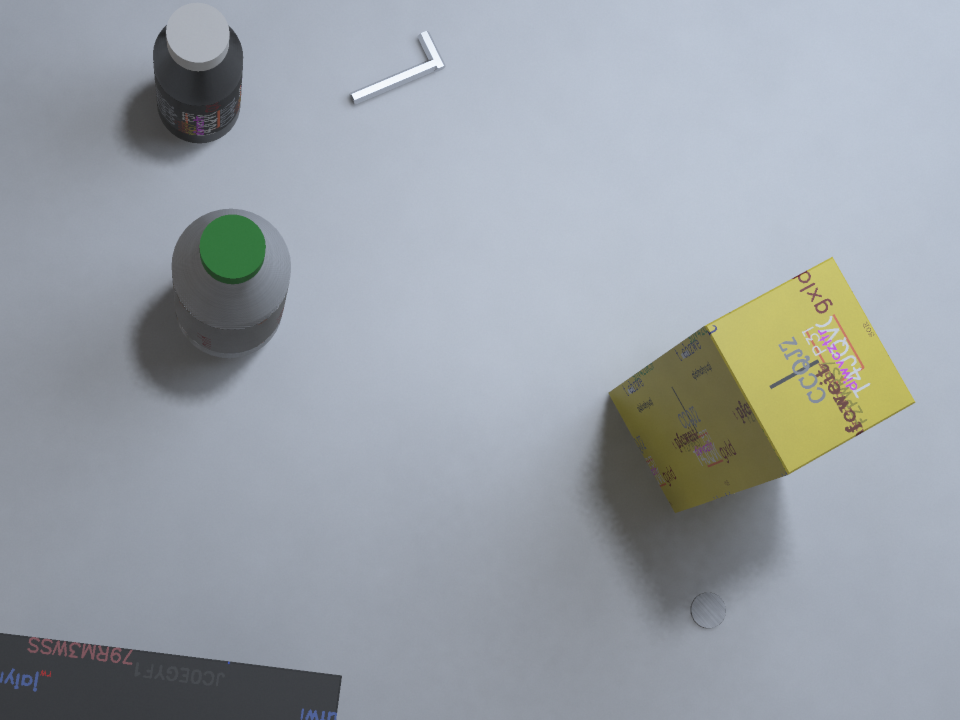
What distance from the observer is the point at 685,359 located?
2.769 ft

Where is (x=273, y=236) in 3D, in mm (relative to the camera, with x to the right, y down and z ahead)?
(-99, -59, 872)

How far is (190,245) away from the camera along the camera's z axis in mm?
860

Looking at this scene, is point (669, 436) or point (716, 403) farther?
point (669, 436)

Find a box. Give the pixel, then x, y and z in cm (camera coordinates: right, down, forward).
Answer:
(761, 390), at (12.3, 1.3, 79.7)

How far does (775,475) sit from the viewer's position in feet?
2.651

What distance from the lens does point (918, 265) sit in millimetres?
1030

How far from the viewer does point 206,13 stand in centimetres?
87.8

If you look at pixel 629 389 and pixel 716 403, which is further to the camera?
pixel 629 389

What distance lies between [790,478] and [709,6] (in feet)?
0.890

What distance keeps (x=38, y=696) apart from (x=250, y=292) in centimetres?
22.0

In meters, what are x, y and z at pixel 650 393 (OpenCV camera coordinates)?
(0.086, 0.017, 0.920)

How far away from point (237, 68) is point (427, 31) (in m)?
0.139

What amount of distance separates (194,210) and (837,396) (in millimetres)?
367

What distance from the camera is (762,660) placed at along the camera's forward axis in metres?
0.979

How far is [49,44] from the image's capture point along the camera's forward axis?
97.8 cm

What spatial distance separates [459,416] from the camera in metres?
0.977

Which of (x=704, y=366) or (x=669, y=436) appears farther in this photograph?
(x=669, y=436)
